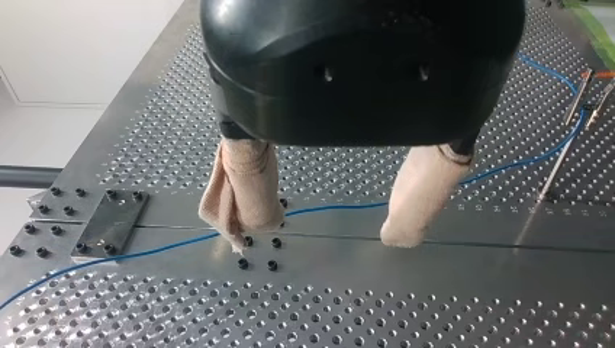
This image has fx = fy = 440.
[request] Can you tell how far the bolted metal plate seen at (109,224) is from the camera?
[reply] around 0.488 m
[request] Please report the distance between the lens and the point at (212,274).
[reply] around 0.443 m
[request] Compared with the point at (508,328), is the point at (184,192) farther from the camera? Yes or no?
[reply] yes
